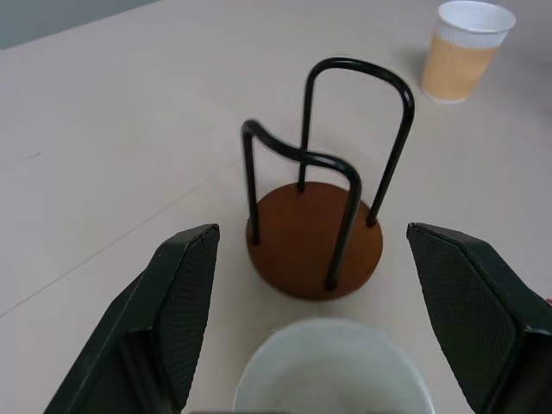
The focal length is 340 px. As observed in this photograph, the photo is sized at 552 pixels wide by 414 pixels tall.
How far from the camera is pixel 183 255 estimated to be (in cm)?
7.5

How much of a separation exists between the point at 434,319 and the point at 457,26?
33.9cm

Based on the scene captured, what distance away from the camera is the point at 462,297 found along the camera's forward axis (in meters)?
0.073

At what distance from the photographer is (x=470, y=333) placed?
7.0 centimetres

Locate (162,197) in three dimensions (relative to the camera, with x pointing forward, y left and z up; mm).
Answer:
(306, 103, 10)

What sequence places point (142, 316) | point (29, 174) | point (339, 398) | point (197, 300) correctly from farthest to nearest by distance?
point (29, 174) → point (339, 398) → point (197, 300) → point (142, 316)

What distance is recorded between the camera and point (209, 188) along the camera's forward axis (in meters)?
0.309

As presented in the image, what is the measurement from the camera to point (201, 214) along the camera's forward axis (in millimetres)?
291

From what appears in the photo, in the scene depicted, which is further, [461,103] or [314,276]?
[461,103]

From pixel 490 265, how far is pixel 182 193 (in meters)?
0.271

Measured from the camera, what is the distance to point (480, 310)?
6.7 cm

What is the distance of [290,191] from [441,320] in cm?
21.8

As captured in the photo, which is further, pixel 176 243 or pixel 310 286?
pixel 310 286

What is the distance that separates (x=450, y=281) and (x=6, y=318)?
0.287 meters

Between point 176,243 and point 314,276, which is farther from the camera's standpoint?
point 314,276

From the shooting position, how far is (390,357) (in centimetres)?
13.8

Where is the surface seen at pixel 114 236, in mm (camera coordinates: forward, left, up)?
(279, 134, -24)

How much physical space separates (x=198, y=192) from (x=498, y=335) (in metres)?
0.272

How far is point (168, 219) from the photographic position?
0.949ft

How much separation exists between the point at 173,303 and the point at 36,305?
239mm

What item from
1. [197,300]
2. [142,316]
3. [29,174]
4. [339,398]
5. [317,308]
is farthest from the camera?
[29,174]

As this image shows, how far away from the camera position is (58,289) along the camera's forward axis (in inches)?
9.85

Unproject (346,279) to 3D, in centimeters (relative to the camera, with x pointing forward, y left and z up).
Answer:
(24.1, -4.9, -5.0)
